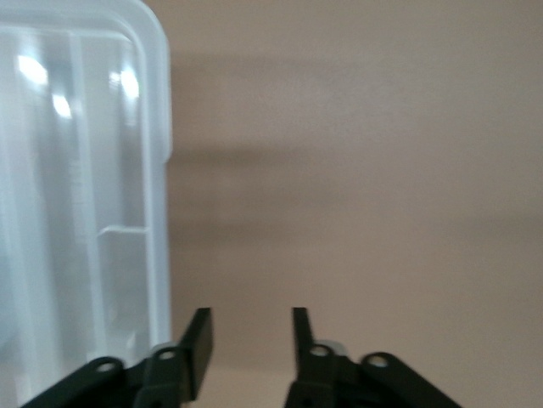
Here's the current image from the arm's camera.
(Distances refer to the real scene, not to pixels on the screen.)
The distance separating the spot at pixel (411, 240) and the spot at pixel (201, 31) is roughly 0.340 meters.
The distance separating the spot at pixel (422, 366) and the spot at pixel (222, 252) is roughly 0.315 meters.
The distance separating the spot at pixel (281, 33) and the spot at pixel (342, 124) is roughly 0.117 meters.
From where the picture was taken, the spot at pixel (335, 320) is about 0.433 meters away.
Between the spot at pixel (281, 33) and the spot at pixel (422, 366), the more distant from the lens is the spot at pixel (422, 366).
